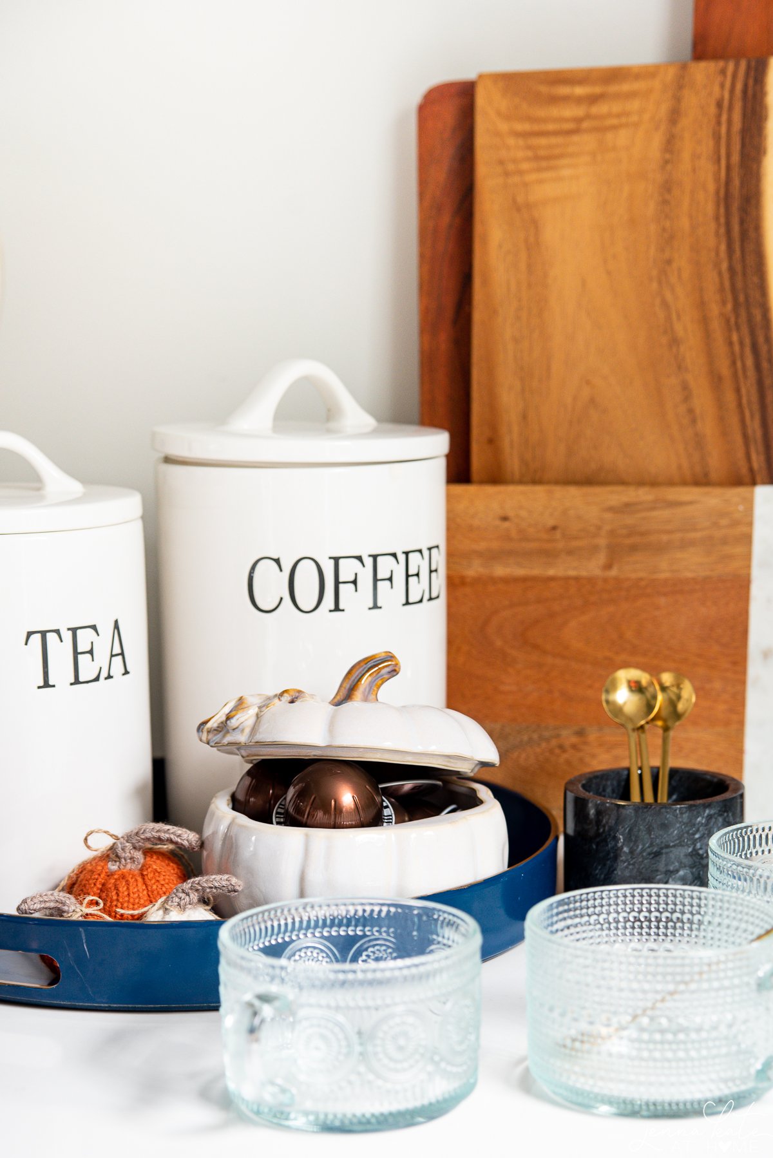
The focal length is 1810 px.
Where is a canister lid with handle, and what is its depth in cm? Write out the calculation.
Location: (294, 435)
Endpoints: (155, 429), (445, 431)
Size in the image = sqrt((445 - 155)**2 + (431 - 429)**2) = 290 px
True size ~ 16.5 cm
Distance from the camera = focal length * true size / size in the image = 1810 * 16.5 / 290 = 103.0 cm
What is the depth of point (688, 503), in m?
1.118
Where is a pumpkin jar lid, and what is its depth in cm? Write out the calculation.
Location: (352, 726)
Endpoints: (203, 722), (488, 735)
Size in the image = sqrt((488 - 203)**2 + (735 - 722)**2) = 285 px
True size ~ 14.2 cm
Distance from the camera = focal length * true size / size in the image = 1810 * 14.2 / 285 = 90.2 cm
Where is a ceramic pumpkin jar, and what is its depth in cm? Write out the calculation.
Location: (384, 759)
Endpoints: (217, 796), (493, 796)
Size in the image = 493 - 217 = 276 px
True size ~ 13.6 cm
Distance from the camera = focal length * true size / size in the image = 1810 * 13.6 / 276 = 89.2 cm
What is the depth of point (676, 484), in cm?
113.6
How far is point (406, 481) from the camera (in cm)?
103.1
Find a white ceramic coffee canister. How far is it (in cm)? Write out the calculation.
Location: (292, 561)
Endpoints: (171, 815), (362, 412)
Size in the image = sqrt((362 - 171)**2 + (815 - 412)**2) = 446 px
True size ~ 25.3 cm
Distance from the camera = focal length * true size / size in the image = 1810 * 25.3 / 446 = 102.7 cm
